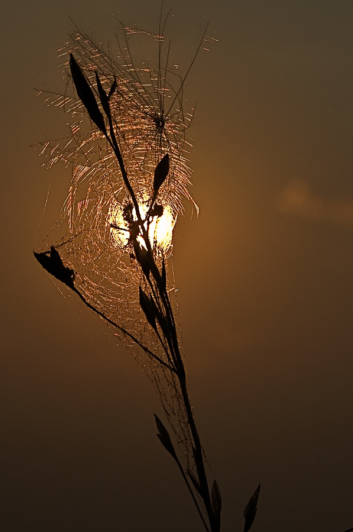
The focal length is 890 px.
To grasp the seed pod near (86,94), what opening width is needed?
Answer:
Approximately 0.4 centimetres
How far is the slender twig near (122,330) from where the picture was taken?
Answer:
Approximately 25.7 centimetres
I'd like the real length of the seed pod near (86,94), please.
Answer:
Approximately 2.5 centimetres
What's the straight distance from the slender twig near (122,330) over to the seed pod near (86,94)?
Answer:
Approximately 6.8 centimetres
